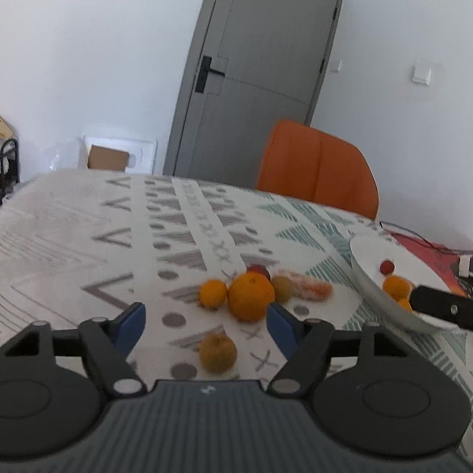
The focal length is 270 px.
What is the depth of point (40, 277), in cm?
19.4
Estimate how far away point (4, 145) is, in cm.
116.2
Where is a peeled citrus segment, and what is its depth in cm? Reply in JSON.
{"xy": [310, 287], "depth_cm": 25.5}
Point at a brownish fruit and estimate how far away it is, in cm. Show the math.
Position in the image: (218, 353)
Endpoints: (198, 355), (237, 351)
Span in pixels = √((237 − 198)² + (355 − 351)²) = 39 px
Physical span ≈ 2.6 cm
Depth = focal length × physical span / span in pixels = 270 × 2.6 / 39 = 18.0 cm
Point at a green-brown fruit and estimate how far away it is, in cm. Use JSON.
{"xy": [282, 288], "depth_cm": 24.0}
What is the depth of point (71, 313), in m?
0.18
